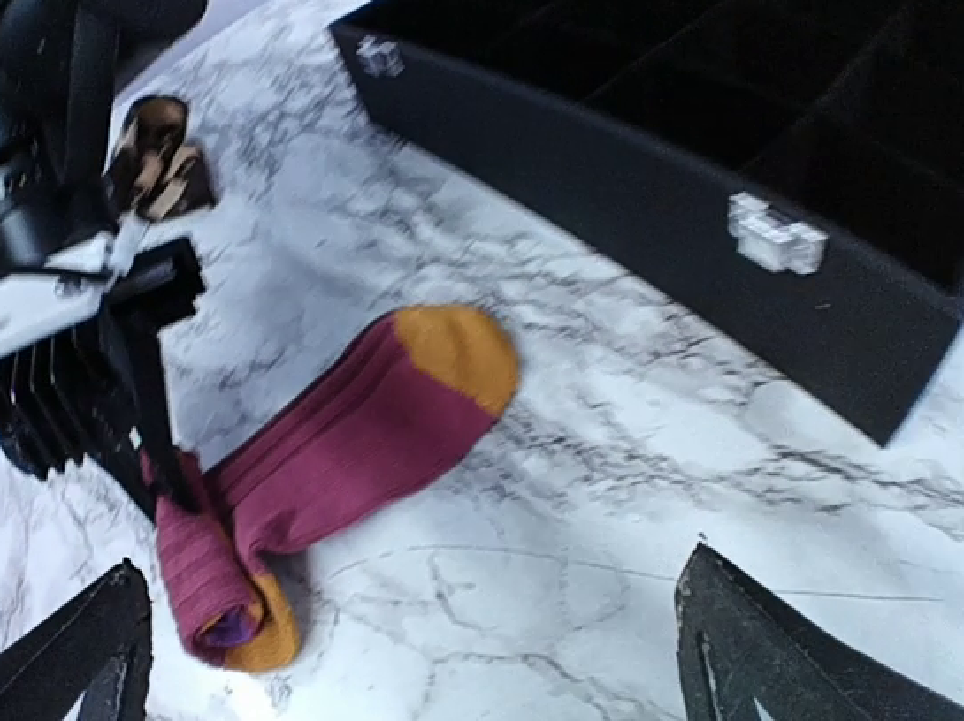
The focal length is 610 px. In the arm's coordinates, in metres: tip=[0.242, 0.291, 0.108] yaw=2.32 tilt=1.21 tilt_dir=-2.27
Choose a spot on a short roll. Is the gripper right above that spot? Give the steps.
Short roll: pixel (216, 598)
Where the gripper would land: (508, 666)
Offset right in the image ~ -0.089 m
Offset up in the image ~ 0.022 m
Image right, in the arm's axes = (cos(yaw), sin(yaw)) = (cos(2.32), sin(2.32)) = (-0.681, 0.732)
Image up, in the arm's axes = (-sin(yaw), cos(yaw)) = (-0.732, -0.681)
Move = offset right * image right + offset up * image up = -0.089 * (-0.681, 0.732) + 0.022 * (-0.732, -0.681) = (0.045, -0.080) m
Goal = tip + move = (0.242, 0.291) + (0.045, -0.080) = (0.287, 0.211) m
Distance to move = sqrt(0.045**2 + (-0.080)**2) = 0.092 m
Lined up (within 0.02 m)? 0.092 >= 0.02, so no
